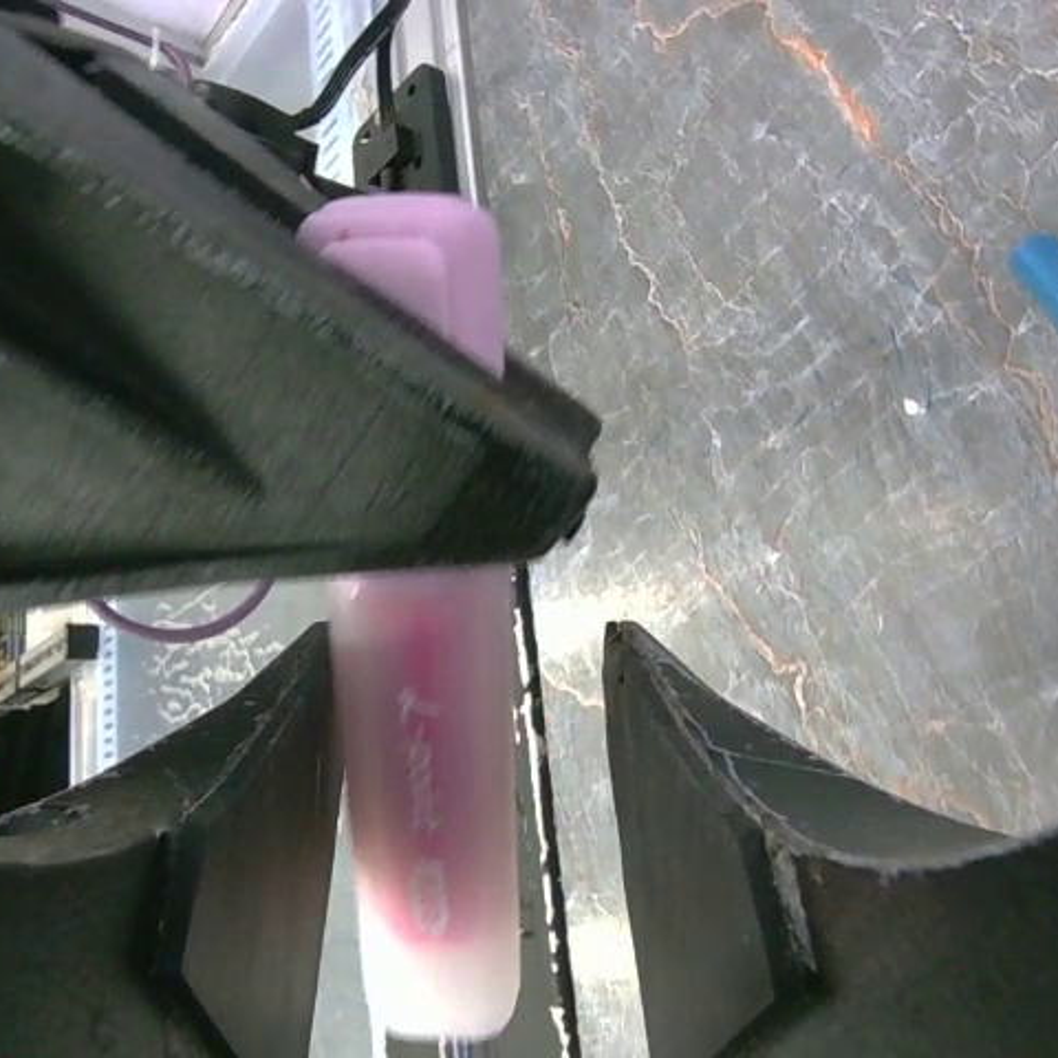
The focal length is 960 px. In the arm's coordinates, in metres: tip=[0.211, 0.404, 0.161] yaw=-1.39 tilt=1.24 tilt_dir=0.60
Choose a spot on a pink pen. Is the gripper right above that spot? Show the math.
Pink pen: at (424, 644)
Where the gripper would land: (476, 639)
Error right in the picture ≈ 0.021 m (measured in the arm's xy plane; from this camera angle, the point appears left of the landing spot)
Error up in the picture ≈ -0.002 m
Picture right, in the arm's axes = (cos(yaw), sin(yaw)) = (cos(-1.39), sin(-1.39)) = (0.180, -0.984)
Picture up, in the arm's axes = (-sin(yaw), cos(yaw)) = (0.984, 0.180)
Move = error right · picture right + error up · picture up = 0.021 · (0.180, -0.984) + (-0.002) · (0.984, 0.180) = (0.002, -0.021) m
Target = tip + move = (0.211, 0.404) + (0.002, -0.021) = (0.213, 0.383) m
Length of the move = √(0.002² + (-0.021)²) = 0.021 m
Lined up (within 0.02 m)? 0.021 ≥ 0.02, so no
